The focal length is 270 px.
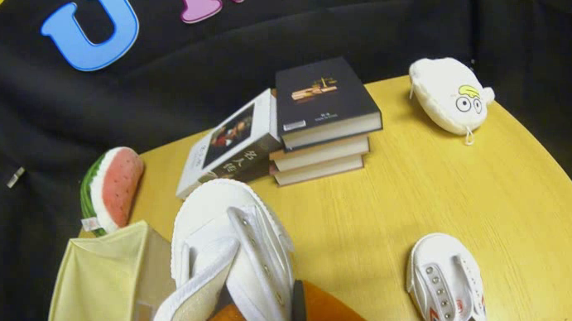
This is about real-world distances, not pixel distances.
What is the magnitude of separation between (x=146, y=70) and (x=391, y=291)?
32.14 inches

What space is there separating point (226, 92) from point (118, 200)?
0.449 metres

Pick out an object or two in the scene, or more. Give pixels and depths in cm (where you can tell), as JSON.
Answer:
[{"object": "watermelon-slice toy", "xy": [112, 189], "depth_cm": 55.3}, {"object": "pale yellow fabric storage box", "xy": [103, 302], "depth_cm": 31.6}, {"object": "wooden table", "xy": [497, 199], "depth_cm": 33.1}, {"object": "white plush pouch", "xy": [450, 95], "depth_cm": 41.8}, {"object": "white canvas shoe", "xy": [233, 248]}]

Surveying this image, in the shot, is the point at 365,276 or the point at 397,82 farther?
the point at 397,82

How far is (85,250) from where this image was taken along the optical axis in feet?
1.085

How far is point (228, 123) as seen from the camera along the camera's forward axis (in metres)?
0.580

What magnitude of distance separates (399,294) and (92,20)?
38.83 inches

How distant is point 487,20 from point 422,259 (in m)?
0.924

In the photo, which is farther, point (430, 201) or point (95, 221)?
point (95, 221)

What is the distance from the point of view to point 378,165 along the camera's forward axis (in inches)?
18.45

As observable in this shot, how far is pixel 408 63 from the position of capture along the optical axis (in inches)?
29.89

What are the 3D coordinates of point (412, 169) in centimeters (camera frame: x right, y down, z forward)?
(22.0, 1.5, 43.7)

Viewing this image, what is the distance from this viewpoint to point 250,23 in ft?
2.060

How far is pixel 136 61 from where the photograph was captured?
64.1 cm

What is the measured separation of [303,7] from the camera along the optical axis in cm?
61.5

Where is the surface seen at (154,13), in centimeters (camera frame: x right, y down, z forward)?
(-34.7, -45.4, 55.7)

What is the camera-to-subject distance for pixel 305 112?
0.454 metres
